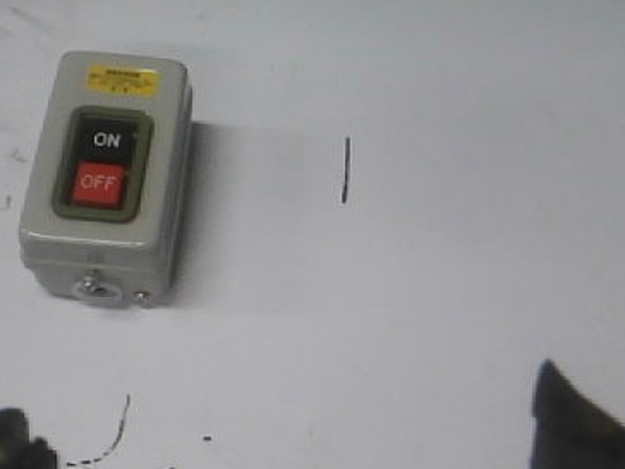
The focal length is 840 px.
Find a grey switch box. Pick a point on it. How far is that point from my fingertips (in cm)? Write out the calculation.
Where the fingertips would meet: at (293, 464), depth ≈ 11.7 cm
Grey switch box: at (107, 182), depth ≈ 32.9 cm
Ahead = object depth − fingertip depth = 32.9 − 11.7 = 21.2 cm
Right of the fingertips ≈ -6.7 cm
Down from the fingertips ≈ -5.1 cm
Straight-line distance = √(ahead² + right² + down²) = √(21.2² + (-6.7)² + (-5.1)²) = 22.8 cm
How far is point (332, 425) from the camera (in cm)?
34.0
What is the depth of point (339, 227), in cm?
38.7
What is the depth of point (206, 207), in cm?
38.8
